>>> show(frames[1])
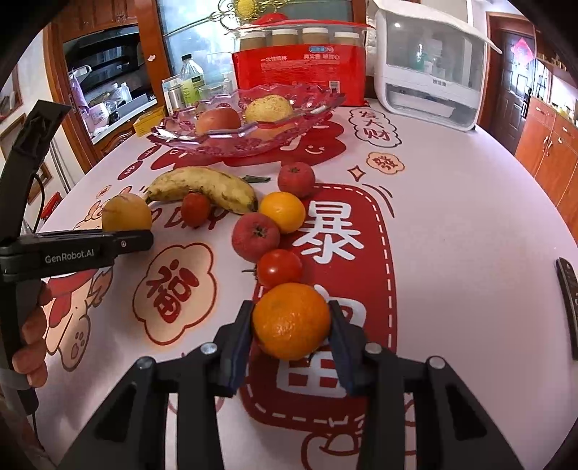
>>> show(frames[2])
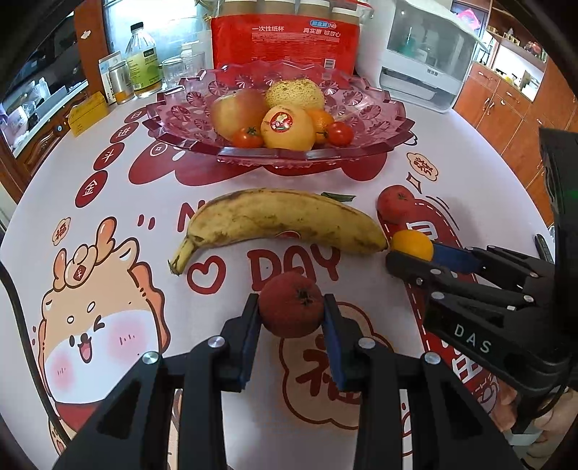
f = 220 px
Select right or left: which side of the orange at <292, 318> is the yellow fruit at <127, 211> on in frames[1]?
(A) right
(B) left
(B) left

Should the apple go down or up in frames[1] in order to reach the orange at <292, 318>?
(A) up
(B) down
(B) down

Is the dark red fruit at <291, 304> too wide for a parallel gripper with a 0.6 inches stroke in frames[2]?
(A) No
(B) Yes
(B) Yes

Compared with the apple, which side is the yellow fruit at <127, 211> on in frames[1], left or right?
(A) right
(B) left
(B) left

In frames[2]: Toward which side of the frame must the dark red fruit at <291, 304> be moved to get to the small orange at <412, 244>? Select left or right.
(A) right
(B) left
(A) right

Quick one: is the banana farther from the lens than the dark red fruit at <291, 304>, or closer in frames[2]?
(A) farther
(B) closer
(A) farther

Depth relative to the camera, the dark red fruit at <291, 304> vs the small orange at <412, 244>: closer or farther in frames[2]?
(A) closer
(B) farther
(A) closer

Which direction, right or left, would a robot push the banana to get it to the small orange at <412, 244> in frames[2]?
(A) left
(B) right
(B) right

